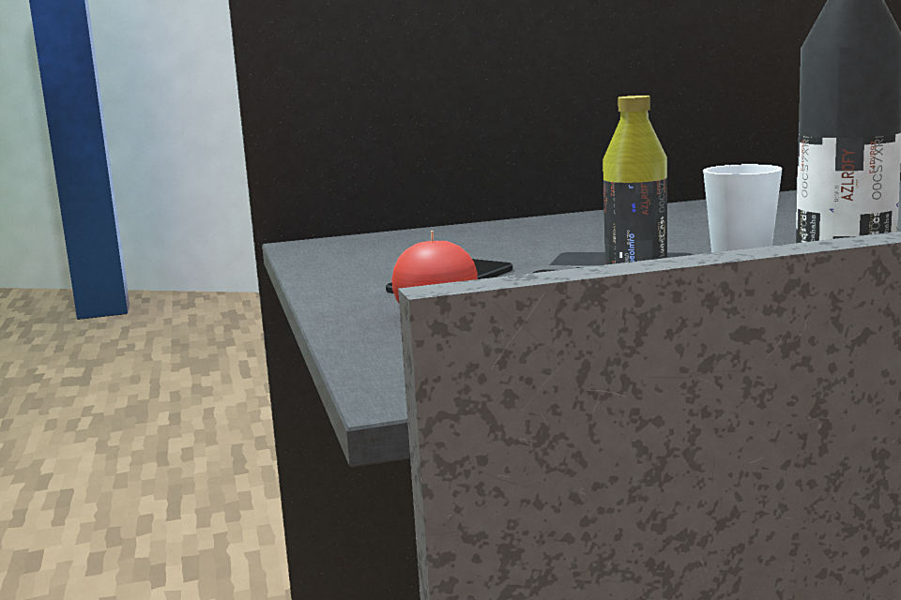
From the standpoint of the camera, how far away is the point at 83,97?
3.916 m

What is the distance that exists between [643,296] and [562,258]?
77.3cm

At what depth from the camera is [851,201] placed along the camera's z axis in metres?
0.908

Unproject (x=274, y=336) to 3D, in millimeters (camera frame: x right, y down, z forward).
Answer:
(-250, 51, 1458)

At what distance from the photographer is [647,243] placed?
992 millimetres

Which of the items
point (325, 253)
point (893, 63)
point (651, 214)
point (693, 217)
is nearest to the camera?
point (893, 63)

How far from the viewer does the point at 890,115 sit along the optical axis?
2.930 ft

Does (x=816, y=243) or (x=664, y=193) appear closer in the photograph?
(x=816, y=243)

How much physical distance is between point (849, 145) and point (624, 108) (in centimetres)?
20.6

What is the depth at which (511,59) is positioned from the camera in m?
1.455

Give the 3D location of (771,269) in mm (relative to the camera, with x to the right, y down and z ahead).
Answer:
(131, -13, 421)

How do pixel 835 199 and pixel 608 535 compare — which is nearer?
pixel 608 535

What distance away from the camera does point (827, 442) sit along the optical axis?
1.467 feet

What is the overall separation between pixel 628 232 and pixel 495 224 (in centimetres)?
49.3

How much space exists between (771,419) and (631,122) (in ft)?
1.927

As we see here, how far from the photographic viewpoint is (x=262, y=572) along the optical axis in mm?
2010

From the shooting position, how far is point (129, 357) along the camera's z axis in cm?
352.7

